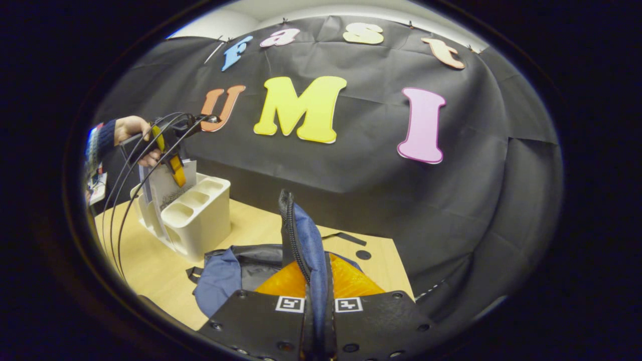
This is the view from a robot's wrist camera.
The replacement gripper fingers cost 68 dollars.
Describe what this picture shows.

A fisheye view of a gripper holding a blue bag over a wooden table, with a cream plastic organiser, a person's hand to the left and colourful letters on a black cloth backdrop.

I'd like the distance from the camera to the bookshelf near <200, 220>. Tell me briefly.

31.0 centimeters, roughly.

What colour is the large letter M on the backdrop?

Yellow

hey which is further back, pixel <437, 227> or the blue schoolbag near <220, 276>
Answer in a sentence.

Pixel <437, 227> is deeper.

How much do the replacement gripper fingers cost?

68 dollars

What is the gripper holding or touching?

It is gripping part of a blue fabric bag, along an edge with a dark zip.

